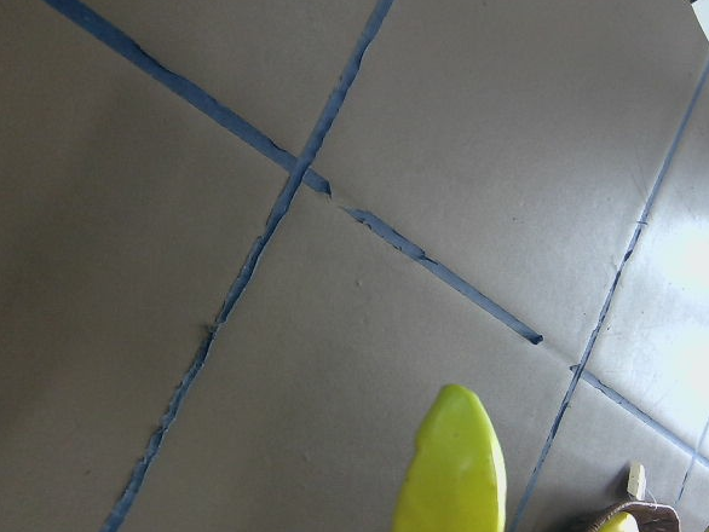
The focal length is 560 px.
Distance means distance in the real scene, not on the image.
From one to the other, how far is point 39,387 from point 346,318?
0.187 metres

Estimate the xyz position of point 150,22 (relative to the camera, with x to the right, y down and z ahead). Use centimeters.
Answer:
(-10.1, -12.1, 28.3)

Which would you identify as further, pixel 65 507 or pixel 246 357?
pixel 246 357

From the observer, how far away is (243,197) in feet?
1.076

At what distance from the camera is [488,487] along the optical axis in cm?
16.5

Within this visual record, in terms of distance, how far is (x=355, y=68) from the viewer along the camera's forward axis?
0.358 m

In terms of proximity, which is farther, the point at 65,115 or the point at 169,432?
the point at 169,432

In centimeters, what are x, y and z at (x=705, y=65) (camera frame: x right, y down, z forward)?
(40.1, -22.9, 63.8)

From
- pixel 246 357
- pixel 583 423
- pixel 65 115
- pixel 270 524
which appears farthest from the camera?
pixel 583 423

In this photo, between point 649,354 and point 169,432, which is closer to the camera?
point 169,432

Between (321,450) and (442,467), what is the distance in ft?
0.819

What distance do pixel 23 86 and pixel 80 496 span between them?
209 millimetres

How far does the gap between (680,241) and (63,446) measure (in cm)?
67.7

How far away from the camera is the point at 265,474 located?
0.369 meters

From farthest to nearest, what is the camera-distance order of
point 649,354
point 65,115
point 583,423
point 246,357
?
point 649,354, point 583,423, point 246,357, point 65,115

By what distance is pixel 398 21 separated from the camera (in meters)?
0.373

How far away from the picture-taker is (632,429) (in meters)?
0.681

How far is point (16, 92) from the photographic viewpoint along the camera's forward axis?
0.255 m

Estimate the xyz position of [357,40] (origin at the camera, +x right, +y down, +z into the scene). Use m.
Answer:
(0.002, -0.142, 0.356)

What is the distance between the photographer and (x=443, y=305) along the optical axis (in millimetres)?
443

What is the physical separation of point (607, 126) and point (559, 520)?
42.2 cm

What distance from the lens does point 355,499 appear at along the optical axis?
42.1 cm
